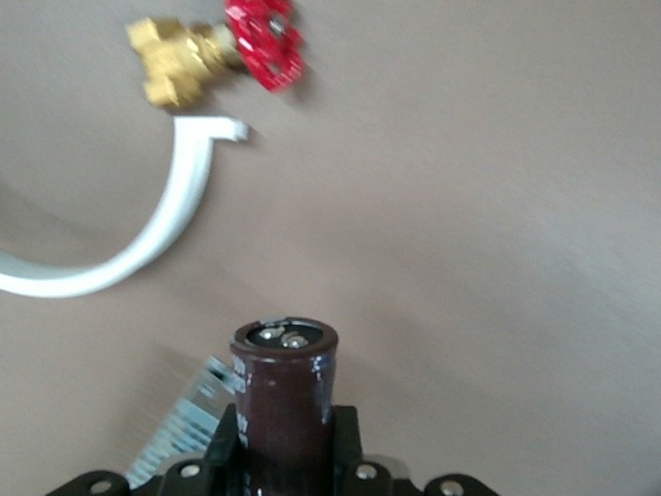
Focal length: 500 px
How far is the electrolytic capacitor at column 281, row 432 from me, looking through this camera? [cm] approximately 12.9 cm
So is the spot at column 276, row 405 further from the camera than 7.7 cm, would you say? yep
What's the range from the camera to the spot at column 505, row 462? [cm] approximately 27.9 cm
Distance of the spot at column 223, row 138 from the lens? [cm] approximately 24.8 cm
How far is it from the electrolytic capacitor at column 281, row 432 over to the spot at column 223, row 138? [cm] approximately 16.2 cm
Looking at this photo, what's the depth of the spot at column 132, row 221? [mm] approximately 259 mm
